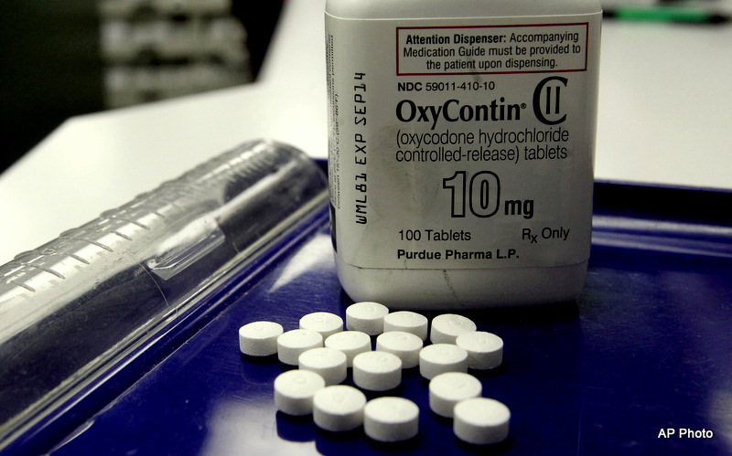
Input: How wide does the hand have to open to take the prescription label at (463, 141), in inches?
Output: about 1.7 inches
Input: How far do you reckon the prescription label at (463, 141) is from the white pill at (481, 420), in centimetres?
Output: about 4.9 centimetres
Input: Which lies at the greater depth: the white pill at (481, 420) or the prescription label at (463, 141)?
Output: the prescription label
